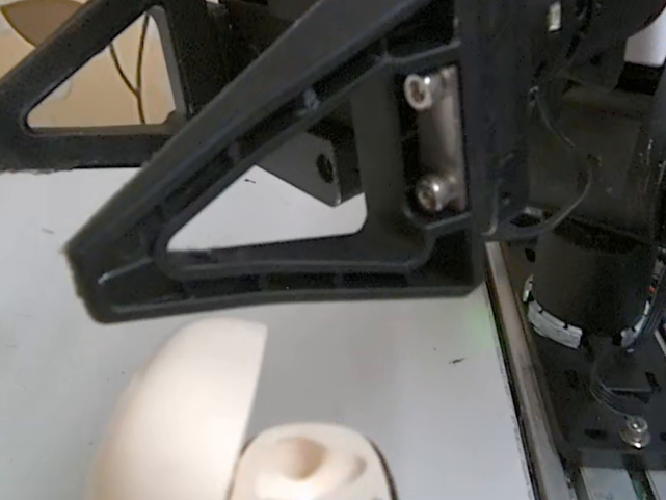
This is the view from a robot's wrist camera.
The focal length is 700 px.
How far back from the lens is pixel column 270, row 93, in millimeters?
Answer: 115
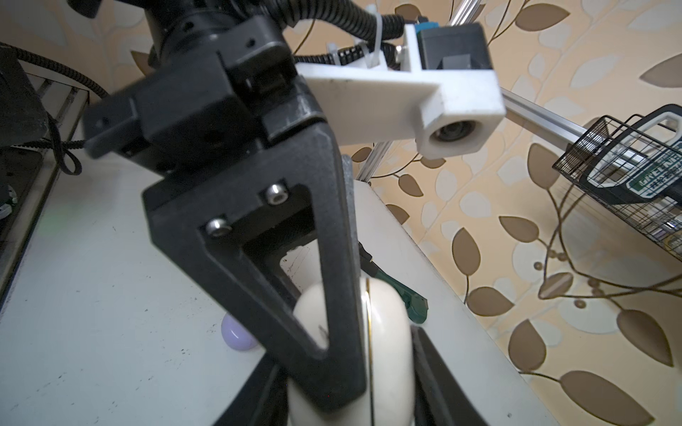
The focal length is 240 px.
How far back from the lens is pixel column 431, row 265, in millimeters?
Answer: 662
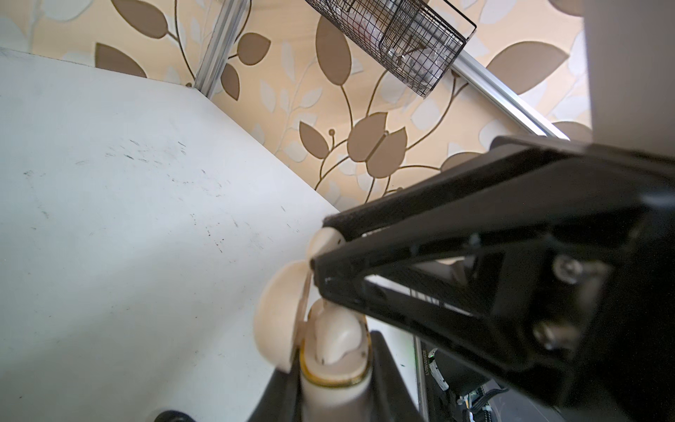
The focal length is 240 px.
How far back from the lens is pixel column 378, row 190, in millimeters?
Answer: 636
